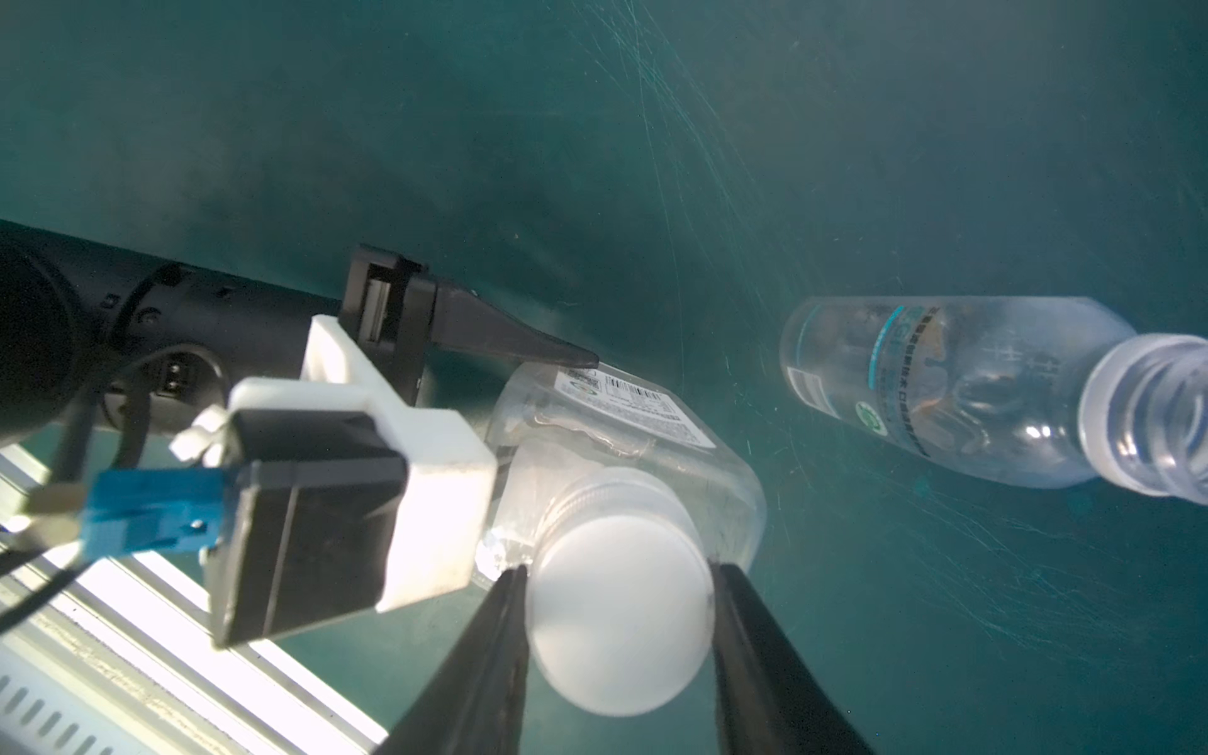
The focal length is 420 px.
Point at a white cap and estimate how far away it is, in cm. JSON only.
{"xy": [618, 601], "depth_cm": 8.5}
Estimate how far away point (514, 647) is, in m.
0.08
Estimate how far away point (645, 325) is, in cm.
25.6
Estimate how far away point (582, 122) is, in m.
0.24
